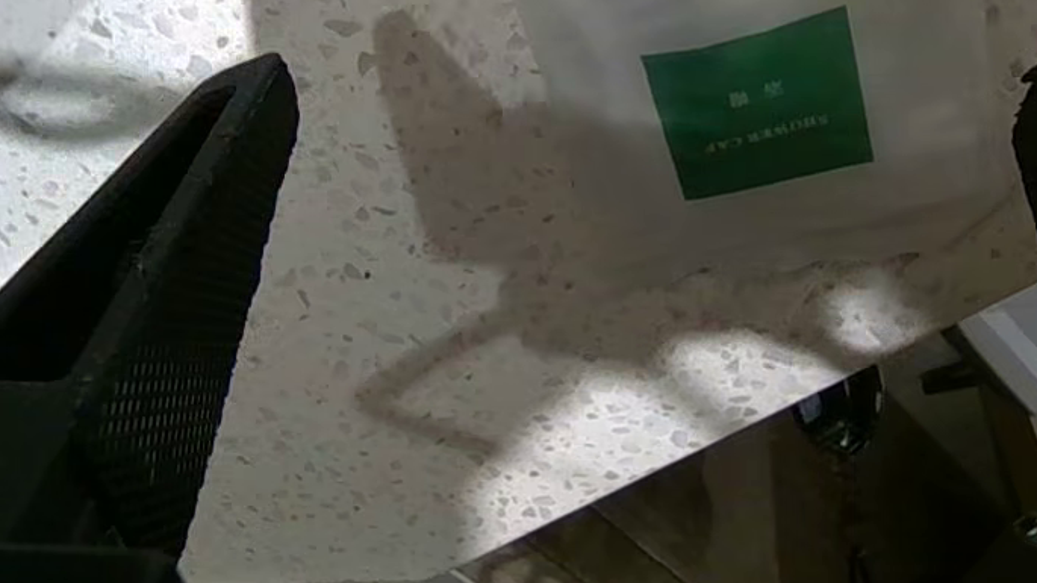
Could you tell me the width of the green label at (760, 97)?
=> 0.029m
